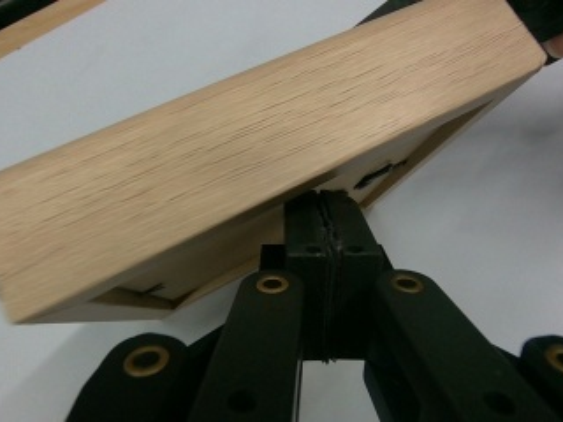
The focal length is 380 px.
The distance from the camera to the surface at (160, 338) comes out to 6 cm.
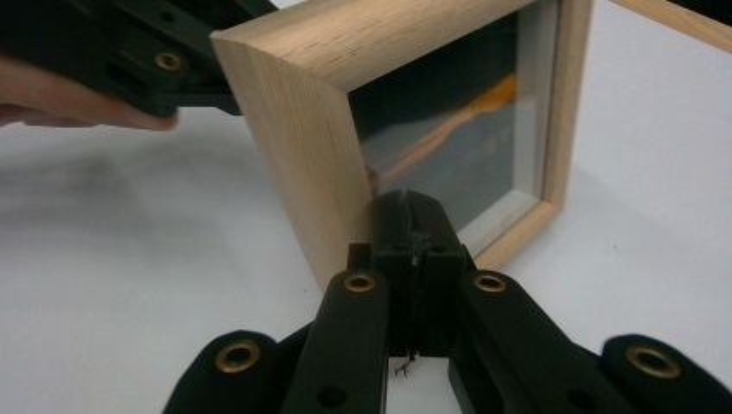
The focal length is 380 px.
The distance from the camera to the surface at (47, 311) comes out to 16 cm.
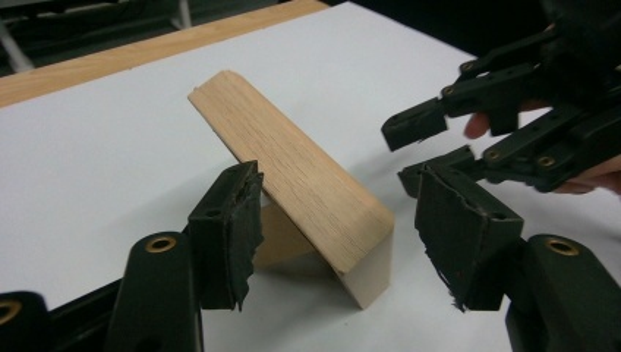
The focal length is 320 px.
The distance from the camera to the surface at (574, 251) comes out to 6 cm.
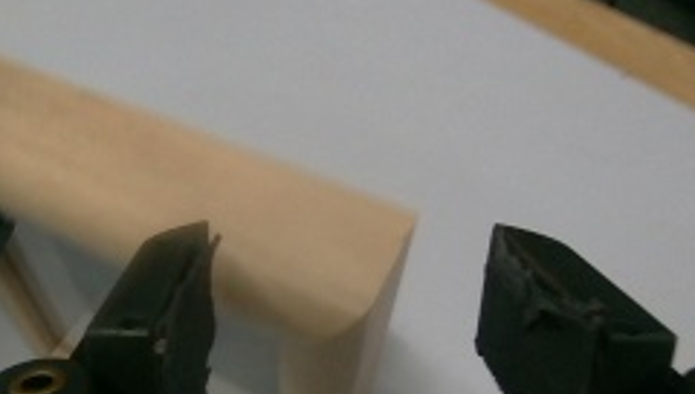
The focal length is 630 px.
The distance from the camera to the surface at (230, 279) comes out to 11 cm.
